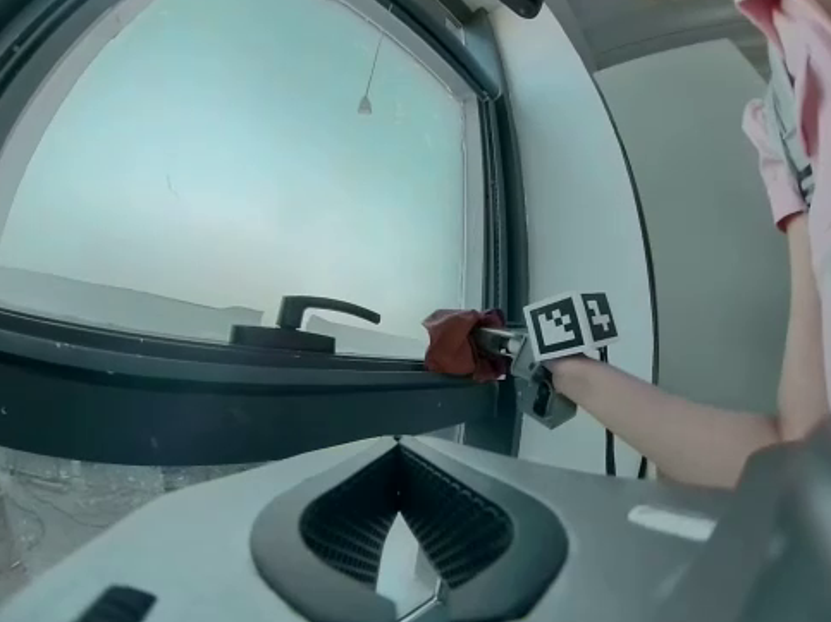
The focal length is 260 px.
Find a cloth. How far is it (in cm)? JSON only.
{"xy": [455, 353], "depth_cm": 36.7}
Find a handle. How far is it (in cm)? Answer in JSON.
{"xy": [293, 306], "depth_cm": 27.6}
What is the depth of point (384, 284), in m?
0.412
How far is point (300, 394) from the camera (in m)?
0.247
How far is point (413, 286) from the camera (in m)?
0.459
